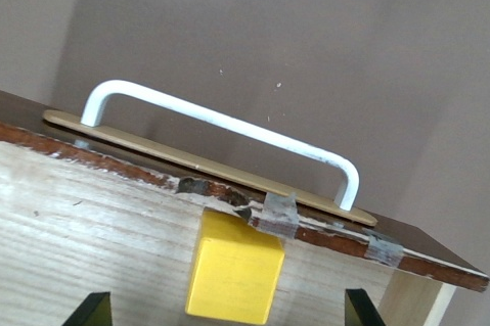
**Question:** If a cloth were dragged sideways across the view toward the right, which would be the final one it met, the white handle near column 96, row 100 or the yellow block near column 237, row 260?
**Answer:** the yellow block

**Question:** Measured horizontally, which is nearer the left border of the photo: the white handle near column 96, row 100 or the yellow block near column 237, row 260?
**Answer:** the white handle

